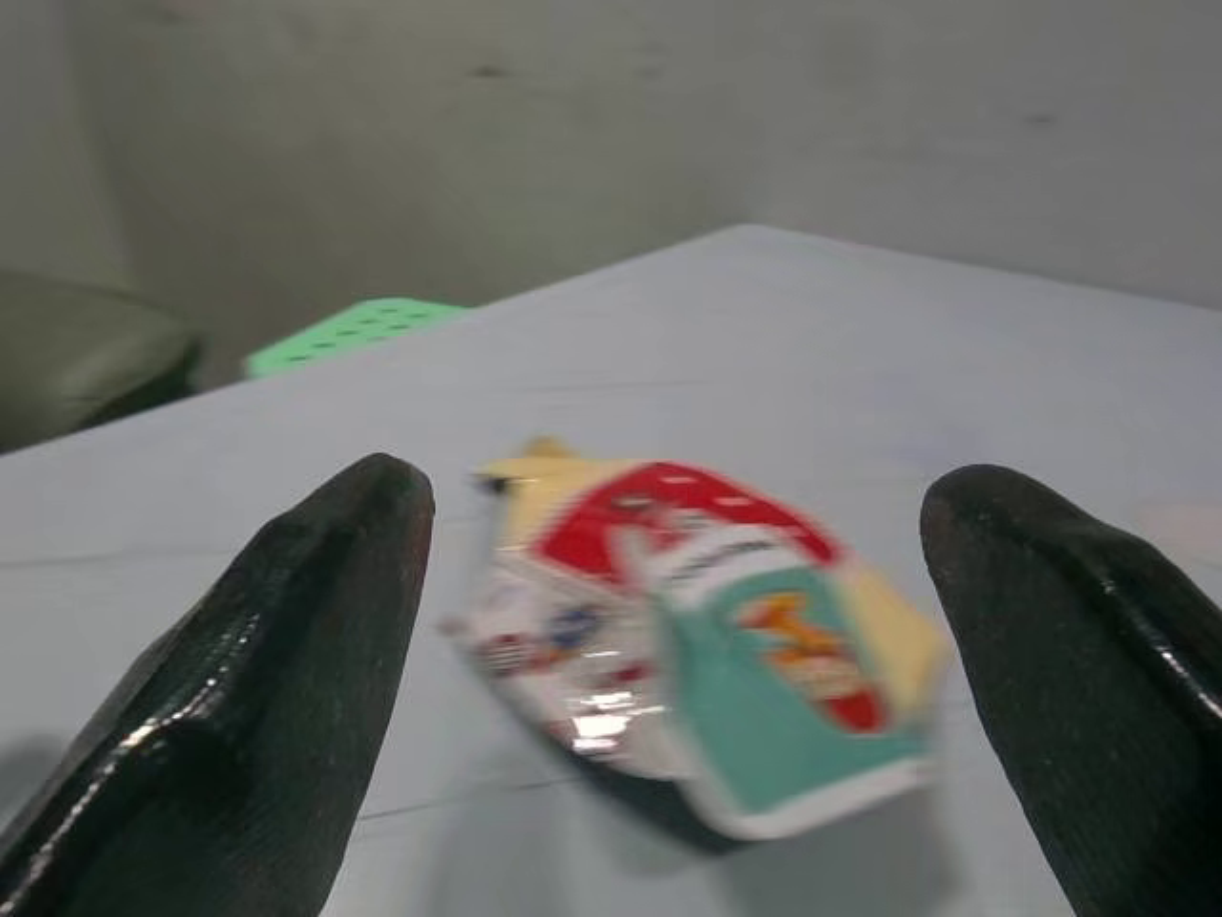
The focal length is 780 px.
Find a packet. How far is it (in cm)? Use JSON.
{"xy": [694, 639], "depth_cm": 19.0}
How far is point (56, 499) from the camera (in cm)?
27.1
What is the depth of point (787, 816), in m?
0.150
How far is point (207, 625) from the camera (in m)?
0.063
